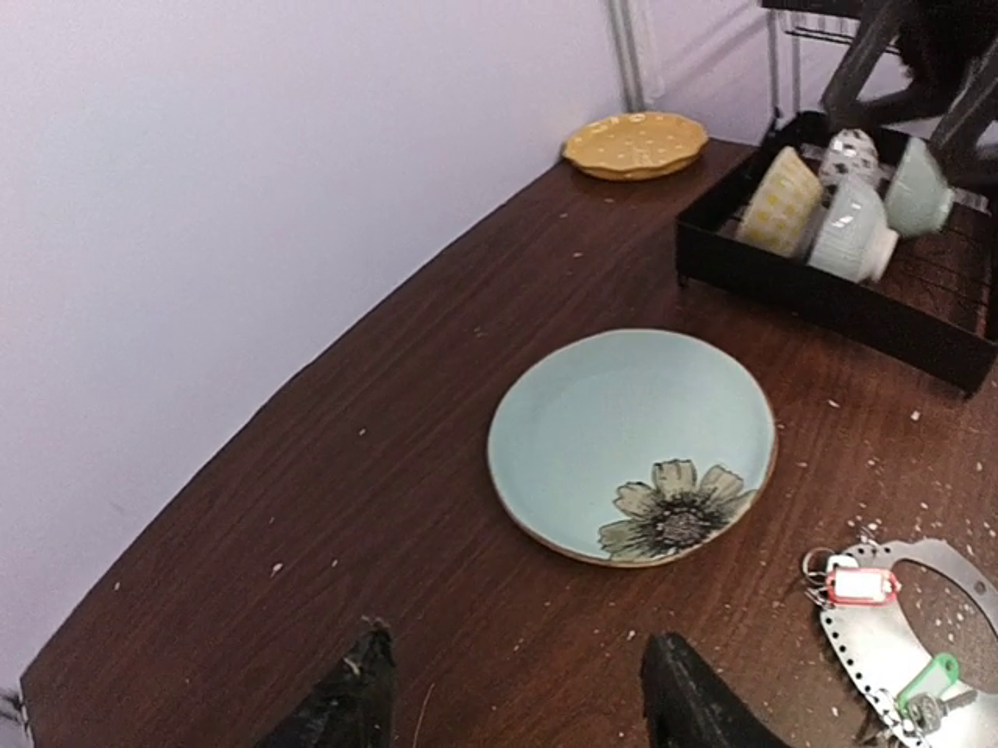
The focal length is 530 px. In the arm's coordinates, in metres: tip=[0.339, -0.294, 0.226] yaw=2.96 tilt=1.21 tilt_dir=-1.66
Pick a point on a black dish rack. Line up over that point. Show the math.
Black dish rack: at (920, 328)
Going straight down, the gripper lands at: (613, 741)
Error right in the image ≈ 0.253 m
Error up in the image ≈ 0.209 m
Image right, in the arm's axes = (cos(yaw), sin(yaw)) = (cos(2.96), sin(2.96)) = (-0.984, 0.181)
Image up, in the arm's axes = (-sin(yaw), cos(yaw)) = (-0.181, -0.984)
Move = error right × image right + error up × image up = 0.253 × (-0.984, 0.181) + 0.209 × (-0.181, -0.984) = (-0.287, -0.160) m
Target = tip + move = (0.339, -0.294) + (-0.287, -0.160) = (0.052, -0.454) m
Length of the move = √((-0.287)² + (-0.160)²) = 0.329 m
Already lined up (within 0.02 m)? 0.329 ≥ 0.02, so no
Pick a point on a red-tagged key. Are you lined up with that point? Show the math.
Red-tagged key: at (850, 585)
Going straight down, the gripper lands at: (613, 741)
Error right in the image ≈ 0.151 m
Error up in the image ≈ 0.066 m
Image right, in the arm's axes = (cos(yaw), sin(yaw)) = (cos(2.96), sin(2.96)) = (-0.984, 0.181)
Image up, in the arm's axes = (-sin(yaw), cos(yaw)) = (-0.181, -0.984)
Move = error right × image right + error up × image up = 0.151 × (-0.984, 0.181) + 0.066 × (-0.181, -0.984) = (-0.161, -0.038) m
Target = tip + move = (0.339, -0.294) + (-0.161, -0.038) = (0.178, -0.332) m
Length of the move = √((-0.161)² + (-0.038)²) = 0.165 m
Lined up (within 0.02 m)? 0.165 ≥ 0.02, so no
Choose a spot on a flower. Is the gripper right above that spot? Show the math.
Flower: at (677, 515)
Going straight down, the gripper lands at: (613, 741)
Error right in the image ≈ 0.053 m
Error up in the image ≈ 0.134 m
Image right, in the arm's axes = (cos(yaw), sin(yaw)) = (cos(2.96), sin(2.96)) = (-0.984, 0.181)
Image up, in the arm's axes = (-sin(yaw), cos(yaw)) = (-0.181, -0.984)
Move = error right × image right + error up × image up = 0.053 × (-0.984, 0.181) + 0.134 × (-0.181, -0.984) = (-0.076, -0.122) m
Target = tip + move = (0.339, -0.294) + (-0.076, -0.122) = (0.263, -0.416) m
Length of the move = √((-0.076)² + (-0.122)²) = 0.144 m
Lined up (within 0.02 m)? 0.144 ≥ 0.02, so no
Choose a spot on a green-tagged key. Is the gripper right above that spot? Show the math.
Green-tagged key: at (930, 684)
Going straight down, the gripper lands at: (613, 741)
Error right in the image ≈ 0.187 m
Error up in the image ≈ -0.007 m, ignoring height (the point only appears above the landing spot because of the viewpoint)
Image right, in the arm's axes = (cos(yaw), sin(yaw)) = (cos(2.96), sin(2.96)) = (-0.984, 0.181)
Image up, in the arm's axes = (-sin(yaw), cos(yaw)) = (-0.181, -0.984)
Move = error right × image right + error up × image up = 0.187 × (-0.984, 0.181) + (-0.007) × (-0.181, -0.984) = (-0.183, 0.041) m
Target = tip + move = (0.339, -0.294) + (-0.183, 0.041) = (0.156, -0.253) m
Length of the move = √((-0.183)² + 0.041²) = 0.188 m
Lined up (within 0.02 m)? 0.188 ≥ 0.02, so no
